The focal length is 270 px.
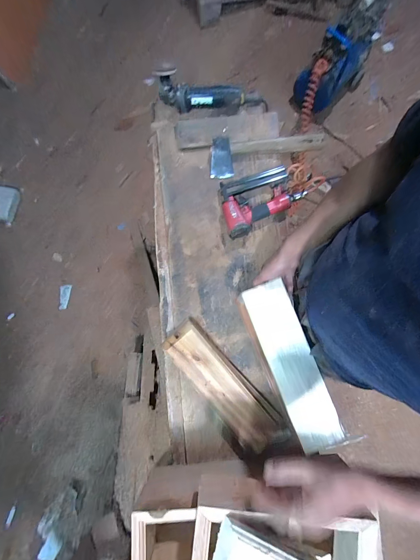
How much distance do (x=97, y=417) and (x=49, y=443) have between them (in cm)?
31.2

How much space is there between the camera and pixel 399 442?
1.255 m

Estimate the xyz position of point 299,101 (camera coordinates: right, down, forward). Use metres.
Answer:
(0.515, -1.002, 1.546)

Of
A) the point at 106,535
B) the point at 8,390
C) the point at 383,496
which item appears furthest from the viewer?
the point at 8,390

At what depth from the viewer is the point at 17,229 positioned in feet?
5.919

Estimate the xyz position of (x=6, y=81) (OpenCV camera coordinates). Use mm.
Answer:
(-1453, -1422, 2092)

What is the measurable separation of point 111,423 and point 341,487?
151.0 cm

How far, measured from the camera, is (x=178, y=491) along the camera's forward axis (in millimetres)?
603

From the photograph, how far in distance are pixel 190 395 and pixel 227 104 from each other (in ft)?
3.050

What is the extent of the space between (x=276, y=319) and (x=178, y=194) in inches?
19.68

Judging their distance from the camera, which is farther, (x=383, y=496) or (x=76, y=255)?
(x=76, y=255)

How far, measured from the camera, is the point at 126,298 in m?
1.756

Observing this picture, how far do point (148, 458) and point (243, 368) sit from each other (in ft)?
2.293

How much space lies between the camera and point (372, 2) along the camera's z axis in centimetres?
146.6

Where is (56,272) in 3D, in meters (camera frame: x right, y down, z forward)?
(-0.950, -0.042, 1.738)

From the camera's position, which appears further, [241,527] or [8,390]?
[8,390]

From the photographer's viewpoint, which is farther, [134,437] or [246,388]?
[134,437]

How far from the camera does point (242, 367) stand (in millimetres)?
773

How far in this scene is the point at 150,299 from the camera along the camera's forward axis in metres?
1.740

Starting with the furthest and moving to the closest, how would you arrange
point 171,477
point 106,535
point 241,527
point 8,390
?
point 8,390, point 106,535, point 171,477, point 241,527

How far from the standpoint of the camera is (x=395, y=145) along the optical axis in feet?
1.201

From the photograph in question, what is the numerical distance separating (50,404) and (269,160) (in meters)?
1.750

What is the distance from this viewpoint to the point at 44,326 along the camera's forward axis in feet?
5.421
